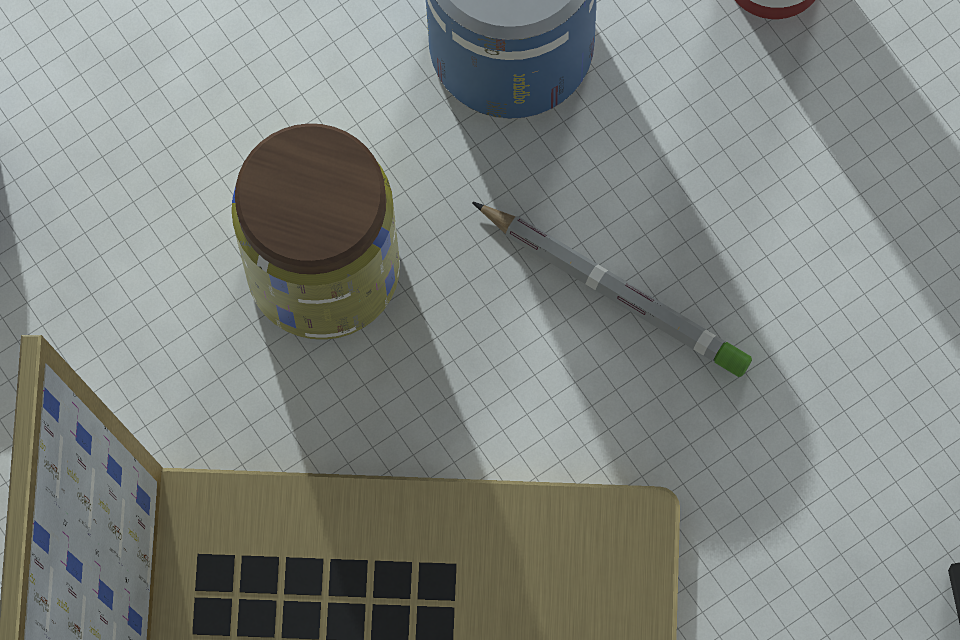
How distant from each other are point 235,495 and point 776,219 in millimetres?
268

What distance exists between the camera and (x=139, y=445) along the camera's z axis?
1.598 m

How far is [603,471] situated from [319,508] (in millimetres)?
124

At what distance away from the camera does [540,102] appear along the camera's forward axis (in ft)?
5.490

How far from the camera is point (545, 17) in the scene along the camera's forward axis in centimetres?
158.8

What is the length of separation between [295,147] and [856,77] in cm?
27.5

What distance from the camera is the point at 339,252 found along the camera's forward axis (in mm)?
1562

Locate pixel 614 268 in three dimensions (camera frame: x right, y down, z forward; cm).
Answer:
(5.9, -2.3, 167.2)

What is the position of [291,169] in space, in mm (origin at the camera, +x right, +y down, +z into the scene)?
(-78, -62, 1572)

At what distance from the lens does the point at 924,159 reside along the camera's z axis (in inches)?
66.31

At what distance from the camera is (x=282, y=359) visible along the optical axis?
5.455 feet

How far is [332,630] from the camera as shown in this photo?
1616mm

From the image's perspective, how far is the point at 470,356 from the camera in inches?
65.43

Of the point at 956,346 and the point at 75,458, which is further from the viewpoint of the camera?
the point at 956,346

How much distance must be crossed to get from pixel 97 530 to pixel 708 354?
292 millimetres

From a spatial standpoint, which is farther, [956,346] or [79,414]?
[956,346]

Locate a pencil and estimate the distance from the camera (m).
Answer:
(619,291), 1.659 m
